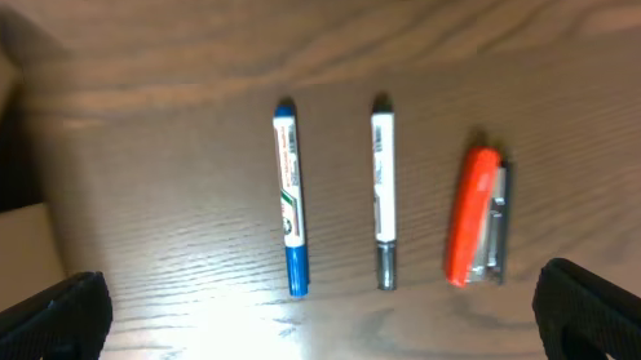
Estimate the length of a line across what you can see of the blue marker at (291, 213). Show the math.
Physical size ≈ 14.3 cm
Edges: (282, 102), (299, 295)
Size in the image = sqrt((299 - 282)^2 + (295 - 102)^2) = 194 px
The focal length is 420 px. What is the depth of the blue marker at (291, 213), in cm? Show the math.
Depth = focal length * physical size / size in the image = 420 * 14.3 / 194 = 31.0 cm
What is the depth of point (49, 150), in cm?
31.1
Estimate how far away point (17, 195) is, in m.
0.312
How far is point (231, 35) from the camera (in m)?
0.309
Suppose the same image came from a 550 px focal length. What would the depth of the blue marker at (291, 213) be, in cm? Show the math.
Depth = focal length * physical size / size in the image = 550 * 14.3 / 194 = 40.5 cm
